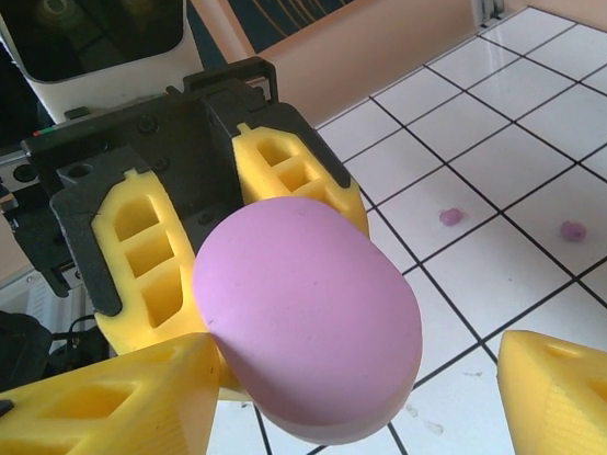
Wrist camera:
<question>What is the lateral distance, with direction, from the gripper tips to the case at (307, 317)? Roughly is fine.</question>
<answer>Roughly 0.01 meters left.</answer>
